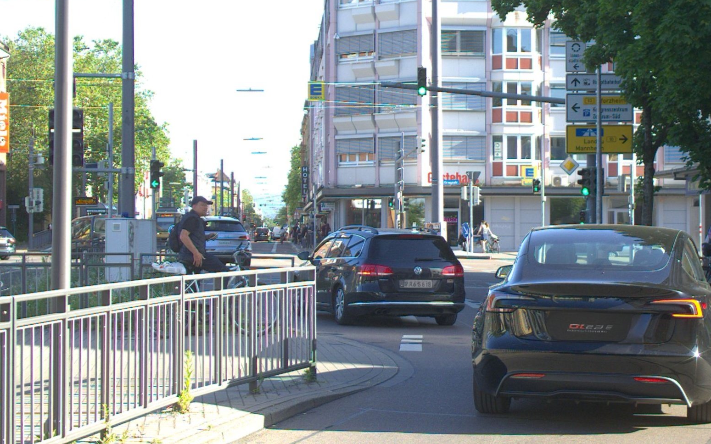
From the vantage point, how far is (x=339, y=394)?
1302 cm

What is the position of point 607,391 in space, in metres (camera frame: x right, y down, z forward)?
(1.70, 1.14, 10.58)

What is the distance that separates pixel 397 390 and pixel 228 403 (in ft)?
7.10

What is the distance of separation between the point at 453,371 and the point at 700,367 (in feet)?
16.4

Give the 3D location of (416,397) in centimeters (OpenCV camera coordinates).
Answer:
(51, 146, 1313)

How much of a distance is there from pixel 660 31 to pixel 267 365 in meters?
15.1

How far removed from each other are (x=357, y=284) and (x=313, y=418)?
10.5 meters

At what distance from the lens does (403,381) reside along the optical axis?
14.3m

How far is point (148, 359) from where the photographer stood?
10.1 metres

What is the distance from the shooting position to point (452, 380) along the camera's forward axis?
48.5 ft

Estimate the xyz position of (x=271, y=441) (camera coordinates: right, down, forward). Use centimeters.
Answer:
(-57, 147, 1062)

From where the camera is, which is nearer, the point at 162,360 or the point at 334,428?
the point at 162,360

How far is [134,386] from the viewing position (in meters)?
9.83

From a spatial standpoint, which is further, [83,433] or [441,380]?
[441,380]

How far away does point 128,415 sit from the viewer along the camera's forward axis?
9957 mm

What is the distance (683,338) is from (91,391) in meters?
4.05

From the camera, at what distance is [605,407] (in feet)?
34.8

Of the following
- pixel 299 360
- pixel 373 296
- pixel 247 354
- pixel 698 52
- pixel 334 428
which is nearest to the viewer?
pixel 334 428

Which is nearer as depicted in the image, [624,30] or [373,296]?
[373,296]

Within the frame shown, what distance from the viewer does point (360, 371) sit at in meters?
15.0

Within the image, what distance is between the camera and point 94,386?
9.20 metres

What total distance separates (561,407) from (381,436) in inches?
50.2

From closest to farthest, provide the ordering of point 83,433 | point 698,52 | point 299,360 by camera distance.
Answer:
1. point 83,433
2. point 299,360
3. point 698,52
